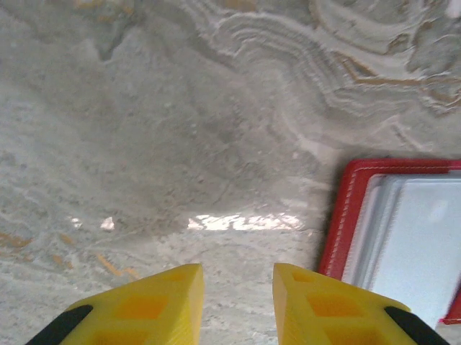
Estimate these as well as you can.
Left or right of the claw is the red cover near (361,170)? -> right
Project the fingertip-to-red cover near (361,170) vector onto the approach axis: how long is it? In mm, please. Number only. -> 35
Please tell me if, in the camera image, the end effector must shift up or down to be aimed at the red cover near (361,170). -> up
